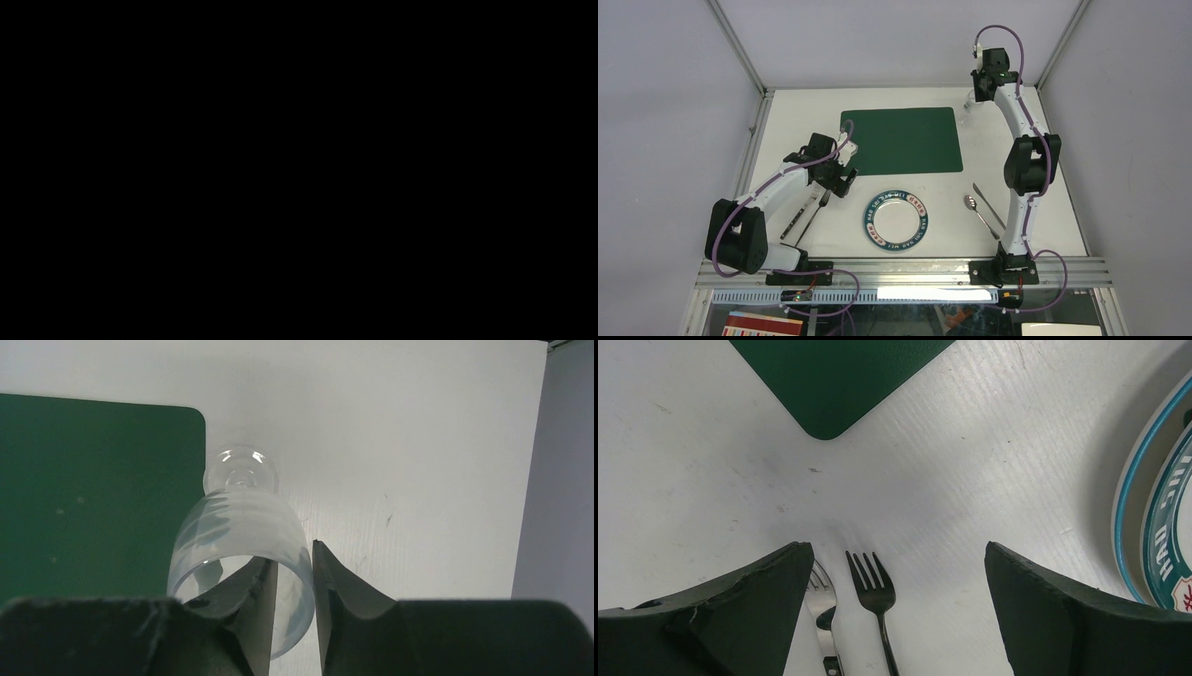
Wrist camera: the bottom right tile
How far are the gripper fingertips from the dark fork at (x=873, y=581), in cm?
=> 6.8
